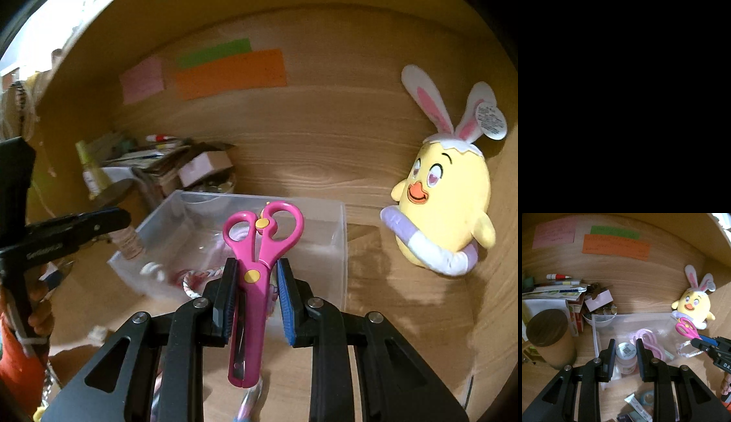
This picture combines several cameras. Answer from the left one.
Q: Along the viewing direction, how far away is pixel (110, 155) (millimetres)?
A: 366
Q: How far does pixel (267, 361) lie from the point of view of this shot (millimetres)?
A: 163
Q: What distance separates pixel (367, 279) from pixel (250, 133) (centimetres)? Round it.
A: 29
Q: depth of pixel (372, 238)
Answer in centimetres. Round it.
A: 27
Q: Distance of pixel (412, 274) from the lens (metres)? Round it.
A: 0.20
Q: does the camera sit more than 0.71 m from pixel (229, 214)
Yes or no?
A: No
